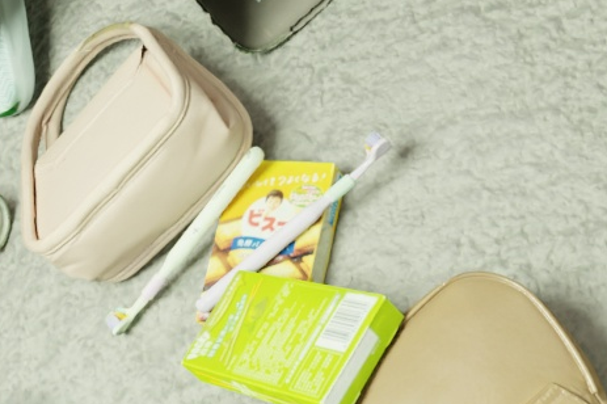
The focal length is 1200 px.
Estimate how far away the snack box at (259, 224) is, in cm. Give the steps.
Endpoints: (207, 287), (345, 175)
Physical size ≈ 13.7 cm
Size in the image = √((345 − 207)² + (287 − 175)²) = 178 px
Distance from the camera = focal length × physical size / size in the image = 1200 × 13.7 / 178 = 92.4 cm
